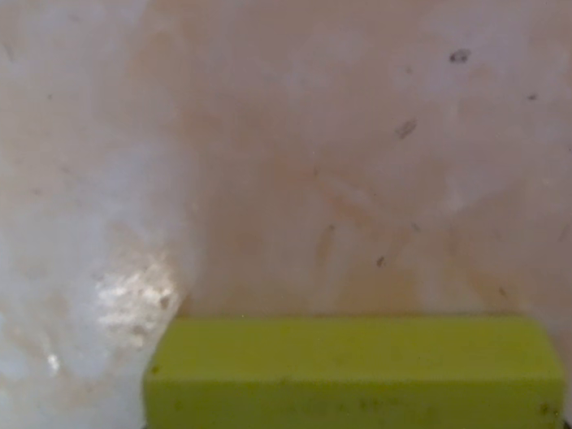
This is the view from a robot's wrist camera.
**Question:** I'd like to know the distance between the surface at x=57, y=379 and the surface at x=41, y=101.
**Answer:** Around 46 millimeters.

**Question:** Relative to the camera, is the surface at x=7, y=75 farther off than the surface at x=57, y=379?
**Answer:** No

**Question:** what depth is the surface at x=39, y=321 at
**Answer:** It's roughly 98 millimeters from the lens.

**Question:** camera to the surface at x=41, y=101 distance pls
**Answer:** Roughly 83 millimeters.

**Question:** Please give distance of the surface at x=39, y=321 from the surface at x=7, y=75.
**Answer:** Close to 38 millimeters.

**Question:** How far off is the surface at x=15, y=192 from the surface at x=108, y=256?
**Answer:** I get 17 millimeters.

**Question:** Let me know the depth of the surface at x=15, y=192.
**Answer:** It's about 89 millimeters away.

